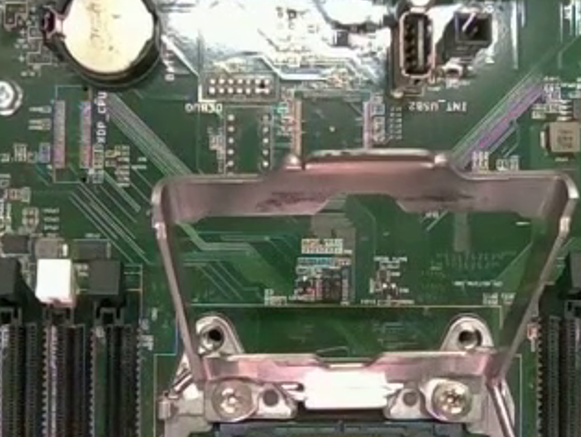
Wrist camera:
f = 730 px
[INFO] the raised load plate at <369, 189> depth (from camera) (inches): 6.4
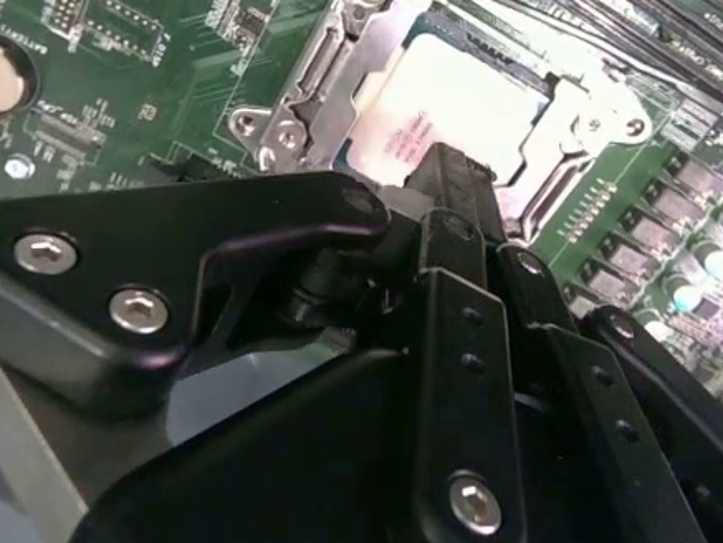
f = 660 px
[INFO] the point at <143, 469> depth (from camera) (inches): 2.5
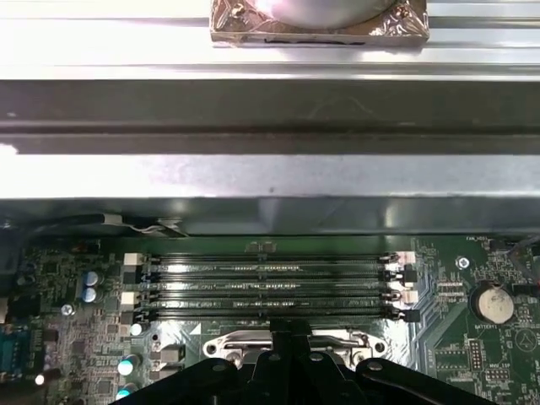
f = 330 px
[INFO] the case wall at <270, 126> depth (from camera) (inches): 2.0
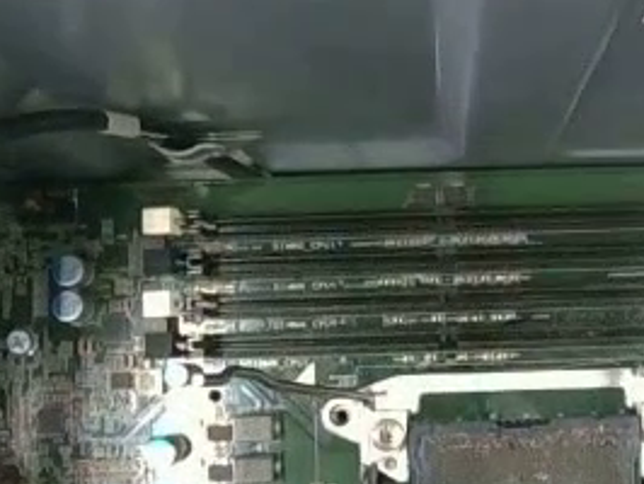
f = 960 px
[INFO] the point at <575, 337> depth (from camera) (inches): 9.5
